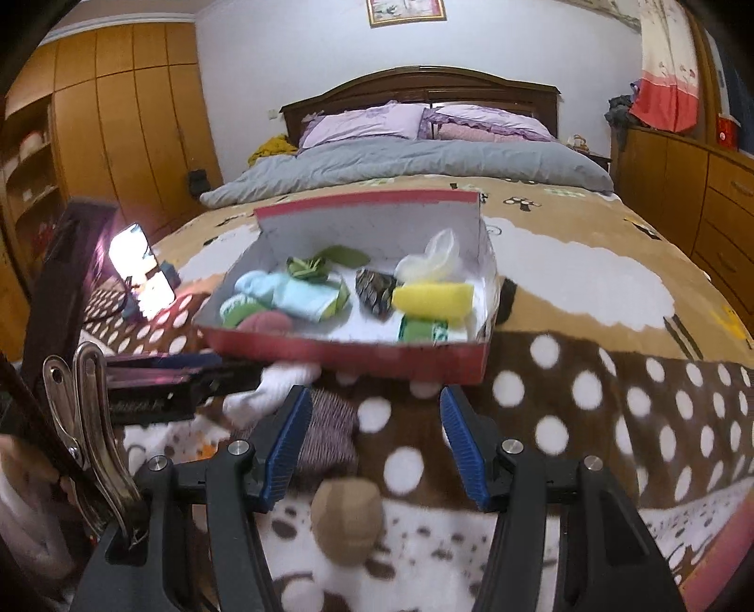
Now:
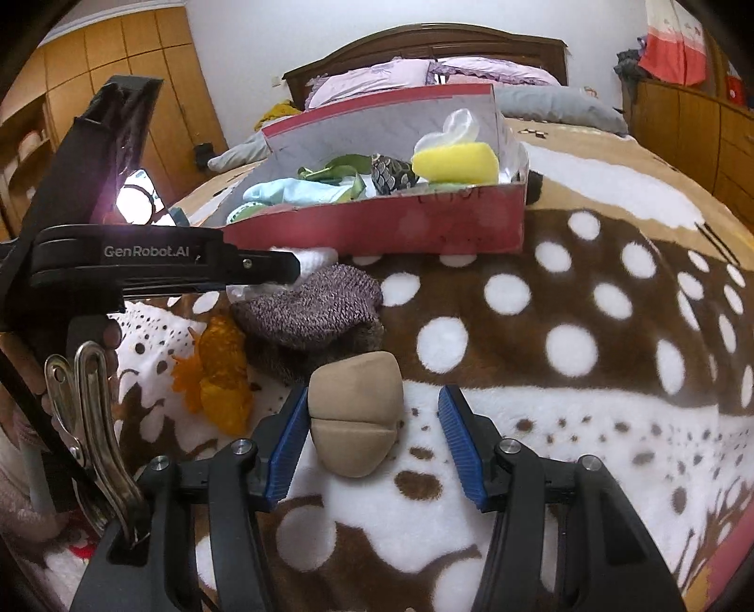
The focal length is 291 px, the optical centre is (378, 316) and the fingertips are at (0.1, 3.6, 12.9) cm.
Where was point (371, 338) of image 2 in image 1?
[350, 469]
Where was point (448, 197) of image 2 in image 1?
[419, 347]
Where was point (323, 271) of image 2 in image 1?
[310, 396]
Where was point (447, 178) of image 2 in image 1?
[422, 315]
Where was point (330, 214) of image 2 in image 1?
[316, 345]
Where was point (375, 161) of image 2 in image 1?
[359, 276]
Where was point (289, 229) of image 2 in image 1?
[279, 346]
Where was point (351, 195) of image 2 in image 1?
[336, 305]
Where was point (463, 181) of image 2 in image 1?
[436, 319]
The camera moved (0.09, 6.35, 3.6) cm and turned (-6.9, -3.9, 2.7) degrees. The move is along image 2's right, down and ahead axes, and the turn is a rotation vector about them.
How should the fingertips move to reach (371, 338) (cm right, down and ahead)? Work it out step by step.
In image 1: (350, 469)
Lens distortion: too large to triangulate
Estimated depth: about 12.8 cm
Right of the camera = (x - centre x) * depth / focal length = (371 - 378) * 12.8 / 291 = -0.3 cm
Down from the camera = (y - centre y) * depth / focal length = (338 - 316) * 12.8 / 291 = 1.0 cm
From the fingertips = (right, down, depth) - fingertips = (-0.3, 1.0, 12.8) - (0.1, 3.6, 12.9) = (-0.4, -2.6, -0.1) cm
Between the fingers? no
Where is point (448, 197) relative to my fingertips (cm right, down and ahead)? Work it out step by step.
In image 1: (419, 347)
Lens distortion: too large to triangulate
Estimated depth: about 15.0 cm
Right of the camera: about 3.9 cm
Down from the camera: about -6.7 cm
From the fingertips = (right, down, depth) - fingertips = (3.9, -6.7, 15.0) - (0.1, 3.6, 12.9) = (3.8, -10.3, 2.1) cm
Between the fingers? no
